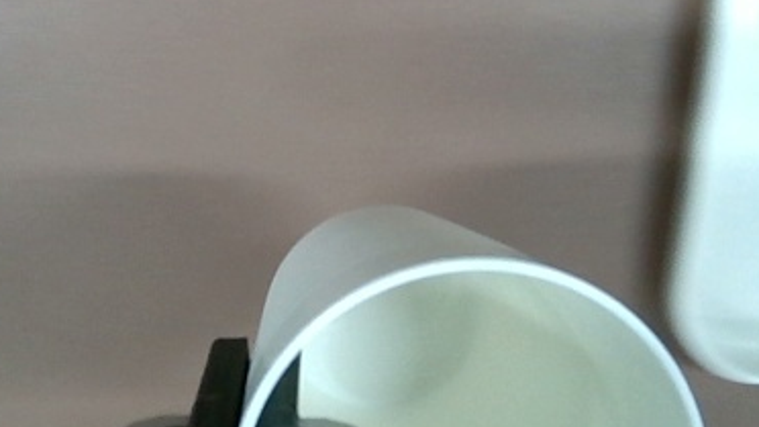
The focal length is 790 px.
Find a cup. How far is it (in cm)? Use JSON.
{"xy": [429, 336], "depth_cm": 20.3}
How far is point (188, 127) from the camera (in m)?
0.275
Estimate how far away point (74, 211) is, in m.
0.278
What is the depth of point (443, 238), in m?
0.171
